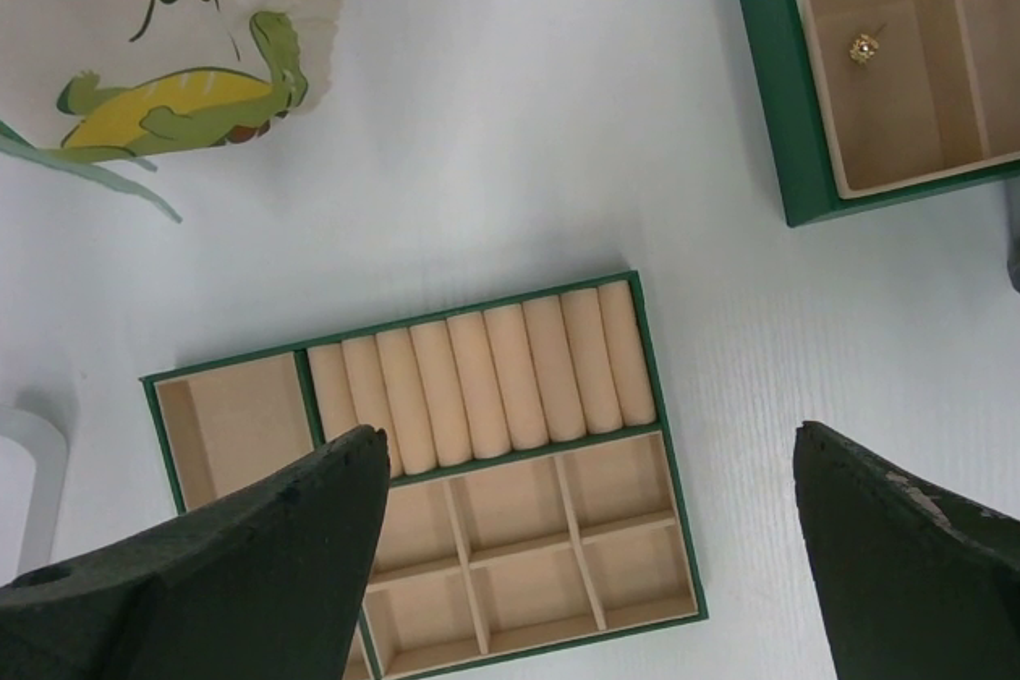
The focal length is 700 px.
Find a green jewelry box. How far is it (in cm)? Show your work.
Pixel: (536, 554)
Edge pixels: (389, 323), (461, 668)
Span in pixels = sqrt((461 - 389)^2 + (668 - 323)^2) = 352 px
Real span ≈ 15.4 cm
Depth = focal length * real span / span in pixels = 700 * 15.4 / 352 = 30.6 cm
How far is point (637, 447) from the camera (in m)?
0.31
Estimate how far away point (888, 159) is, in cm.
30.9
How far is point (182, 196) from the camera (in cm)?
31.0
